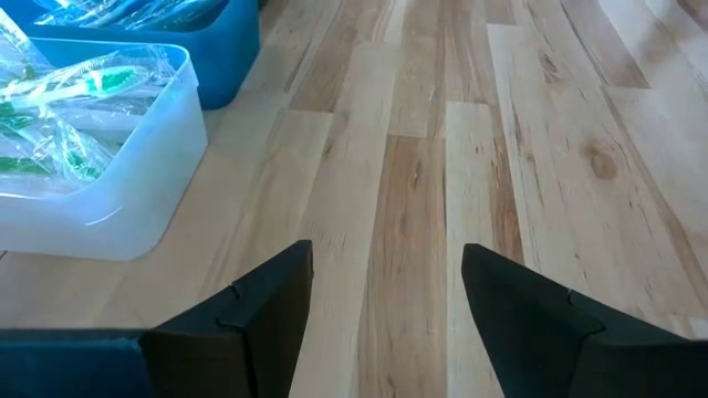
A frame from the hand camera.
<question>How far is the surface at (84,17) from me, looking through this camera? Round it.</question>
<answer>27 cm</answer>
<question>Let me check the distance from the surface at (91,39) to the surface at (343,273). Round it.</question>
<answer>23 cm</answer>
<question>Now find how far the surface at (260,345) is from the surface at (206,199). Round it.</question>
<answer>19 cm</answer>
